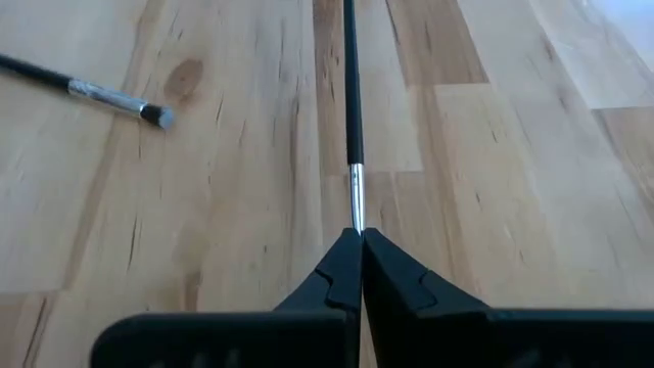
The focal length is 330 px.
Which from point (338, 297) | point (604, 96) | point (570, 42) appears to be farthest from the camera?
point (570, 42)

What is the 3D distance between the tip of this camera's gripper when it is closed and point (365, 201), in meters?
0.03

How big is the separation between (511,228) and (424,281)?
7.6 centimetres

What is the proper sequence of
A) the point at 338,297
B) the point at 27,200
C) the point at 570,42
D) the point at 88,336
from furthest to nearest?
the point at 570,42, the point at 27,200, the point at 88,336, the point at 338,297

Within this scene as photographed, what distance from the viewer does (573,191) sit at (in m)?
0.14

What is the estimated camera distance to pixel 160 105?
0.16m

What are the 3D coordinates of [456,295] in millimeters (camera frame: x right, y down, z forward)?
(24, 22, 64)

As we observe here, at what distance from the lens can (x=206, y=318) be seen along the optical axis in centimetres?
3.5

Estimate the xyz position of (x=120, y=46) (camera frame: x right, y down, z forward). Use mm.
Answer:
(-115, -74, 176)

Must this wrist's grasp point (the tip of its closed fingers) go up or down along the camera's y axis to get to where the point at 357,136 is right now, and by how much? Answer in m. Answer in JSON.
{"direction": "up", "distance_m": 0.037}

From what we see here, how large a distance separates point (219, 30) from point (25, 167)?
0.371ft

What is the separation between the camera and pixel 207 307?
11.1 centimetres

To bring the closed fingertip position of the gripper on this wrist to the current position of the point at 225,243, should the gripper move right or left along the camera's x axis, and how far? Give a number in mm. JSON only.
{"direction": "left", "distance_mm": 51}

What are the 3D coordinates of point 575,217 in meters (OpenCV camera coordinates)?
(0.096, 0.013, 0.130)

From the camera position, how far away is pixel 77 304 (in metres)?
0.11

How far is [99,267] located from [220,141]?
66mm

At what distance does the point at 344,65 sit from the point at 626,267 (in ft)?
0.48

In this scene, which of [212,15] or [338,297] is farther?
[212,15]

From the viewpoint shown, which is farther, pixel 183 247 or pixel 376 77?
pixel 376 77

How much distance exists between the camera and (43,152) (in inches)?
5.57

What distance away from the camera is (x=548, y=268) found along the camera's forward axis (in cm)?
12.0

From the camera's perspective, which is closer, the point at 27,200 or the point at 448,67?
the point at 27,200

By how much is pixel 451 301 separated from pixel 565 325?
0.092ft

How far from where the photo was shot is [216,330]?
34 mm

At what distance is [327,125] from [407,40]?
0.07 meters

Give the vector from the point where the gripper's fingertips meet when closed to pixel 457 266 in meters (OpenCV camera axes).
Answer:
(0.034, 0.011, 0.011)

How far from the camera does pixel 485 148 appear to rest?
14.6cm
